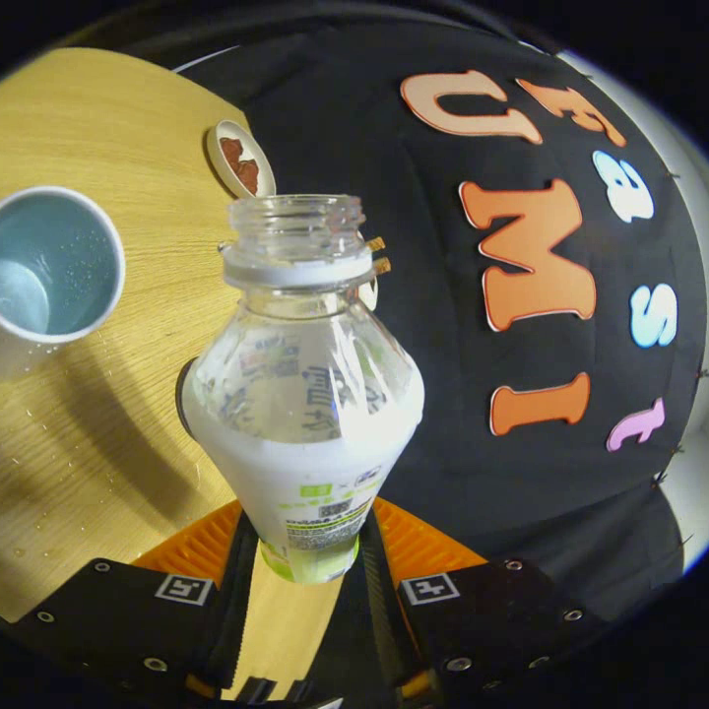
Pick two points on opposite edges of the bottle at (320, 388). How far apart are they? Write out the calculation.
True span ≈ 5.8 cm
Edges: (200, 354), (422, 417)
Span in the image = sqrt((422 - 200)^2 + (417 - 354)^2) = 231 px
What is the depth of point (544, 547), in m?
0.688
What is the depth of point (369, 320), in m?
0.076
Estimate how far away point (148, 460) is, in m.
0.236
